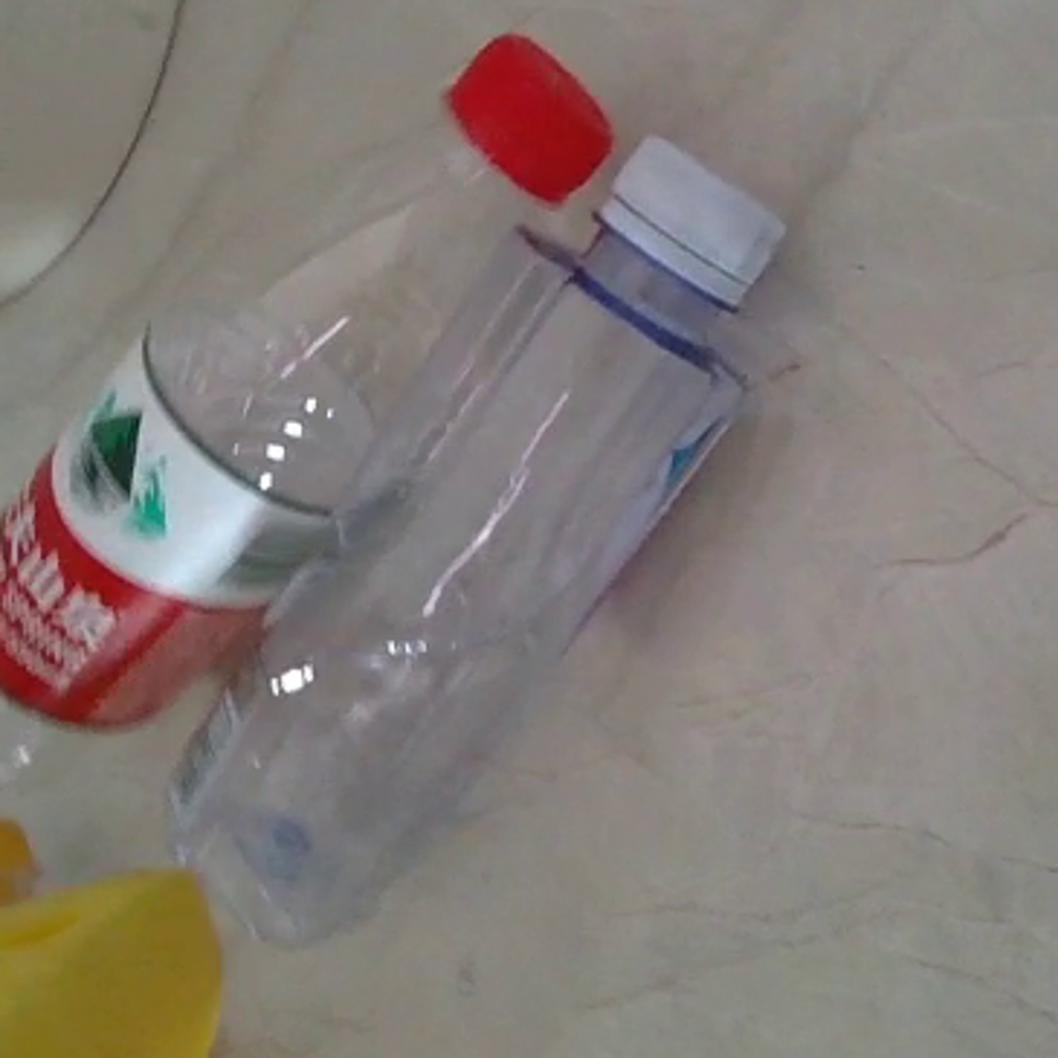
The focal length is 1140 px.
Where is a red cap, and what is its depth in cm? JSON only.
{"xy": [520, 105], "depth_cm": 21.8}
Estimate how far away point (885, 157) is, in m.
0.227
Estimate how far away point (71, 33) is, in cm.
31.7
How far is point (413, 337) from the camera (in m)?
0.254
